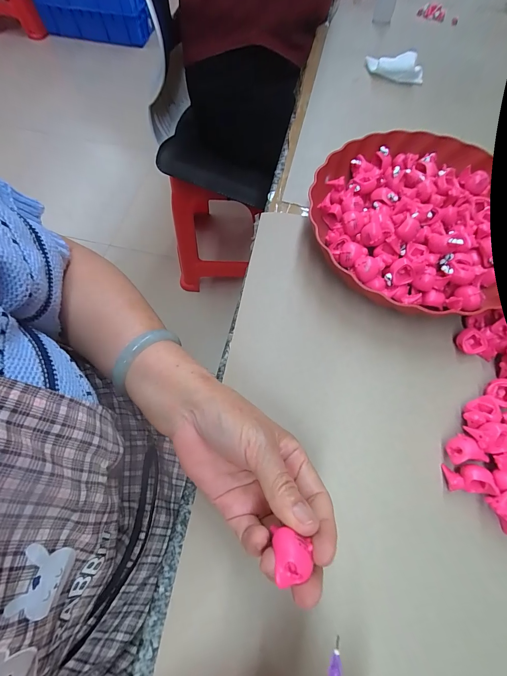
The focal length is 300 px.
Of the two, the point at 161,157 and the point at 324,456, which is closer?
the point at 324,456

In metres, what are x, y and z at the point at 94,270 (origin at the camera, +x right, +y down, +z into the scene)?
(-0.149, -0.063, 0.281)

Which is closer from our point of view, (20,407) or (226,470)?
(20,407)

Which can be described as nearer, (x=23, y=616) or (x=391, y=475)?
(x=23, y=616)

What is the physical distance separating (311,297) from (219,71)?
58.9cm

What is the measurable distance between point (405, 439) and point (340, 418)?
0.197ft

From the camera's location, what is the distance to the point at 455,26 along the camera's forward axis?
59.2 centimetres

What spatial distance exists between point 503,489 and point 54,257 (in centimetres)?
39.8

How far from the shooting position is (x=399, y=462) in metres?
0.262

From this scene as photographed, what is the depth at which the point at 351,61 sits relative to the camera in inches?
21.62

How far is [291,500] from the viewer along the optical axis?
0.176 m

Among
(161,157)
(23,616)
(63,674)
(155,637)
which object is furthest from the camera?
(161,157)

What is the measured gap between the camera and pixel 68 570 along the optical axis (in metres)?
0.180

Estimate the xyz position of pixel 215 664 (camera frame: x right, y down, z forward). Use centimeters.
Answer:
(-2.6, 22.0, 20.2)

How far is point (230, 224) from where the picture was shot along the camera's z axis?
4.820ft

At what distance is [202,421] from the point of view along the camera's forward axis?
208mm

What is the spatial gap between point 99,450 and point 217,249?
1.540 m

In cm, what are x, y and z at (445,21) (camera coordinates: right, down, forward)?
(38.0, -62.9, 59.6)

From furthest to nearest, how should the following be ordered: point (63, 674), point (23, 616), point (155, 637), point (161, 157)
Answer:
point (161, 157), point (63, 674), point (155, 637), point (23, 616)

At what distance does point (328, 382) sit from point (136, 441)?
0.661 feet

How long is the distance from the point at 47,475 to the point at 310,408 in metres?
0.203

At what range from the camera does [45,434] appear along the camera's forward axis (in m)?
0.174

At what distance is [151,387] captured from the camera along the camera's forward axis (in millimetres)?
231
